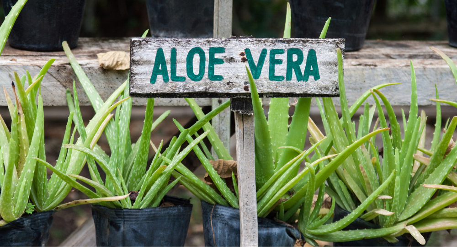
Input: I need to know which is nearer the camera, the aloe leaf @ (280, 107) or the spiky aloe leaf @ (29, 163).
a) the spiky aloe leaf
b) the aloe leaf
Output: a
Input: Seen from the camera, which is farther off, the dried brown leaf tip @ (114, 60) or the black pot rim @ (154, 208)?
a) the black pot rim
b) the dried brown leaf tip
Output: b
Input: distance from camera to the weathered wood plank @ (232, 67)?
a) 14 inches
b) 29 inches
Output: b
